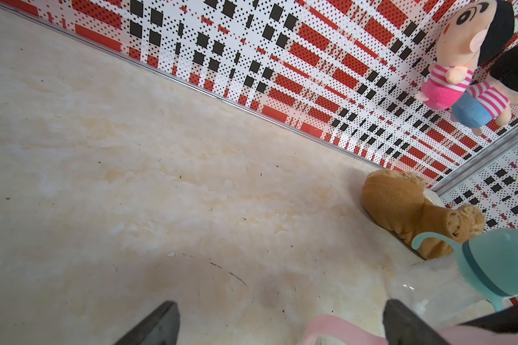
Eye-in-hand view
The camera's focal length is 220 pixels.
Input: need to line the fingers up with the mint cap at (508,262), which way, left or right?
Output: right
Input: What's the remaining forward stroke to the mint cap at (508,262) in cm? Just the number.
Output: 11.5
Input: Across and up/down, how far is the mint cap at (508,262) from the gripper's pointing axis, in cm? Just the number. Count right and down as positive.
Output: [25.2, 8.7]
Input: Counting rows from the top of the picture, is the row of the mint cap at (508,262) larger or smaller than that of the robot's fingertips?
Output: smaller
